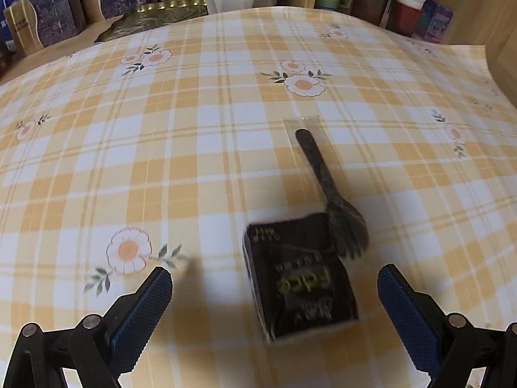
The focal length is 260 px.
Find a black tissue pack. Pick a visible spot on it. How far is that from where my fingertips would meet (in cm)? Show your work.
Where the fingertips would meet: at (272, 260), depth ≈ 13.1 cm
Black tissue pack: at (301, 286), depth ≈ 11.9 cm
Forward = object depth - fingertip depth = 11.9 - 13.1 = -1.2 cm
Right of the fingertips ≈ 1.4 cm
Down from the fingertips ≈ 1.0 cm
Distance = √(forward² + right² + down²) = √((-1.2)² + 1.4² + 1.0²) = 2.1 cm
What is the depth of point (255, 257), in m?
0.127
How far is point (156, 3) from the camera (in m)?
0.427
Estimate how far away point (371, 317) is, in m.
0.128
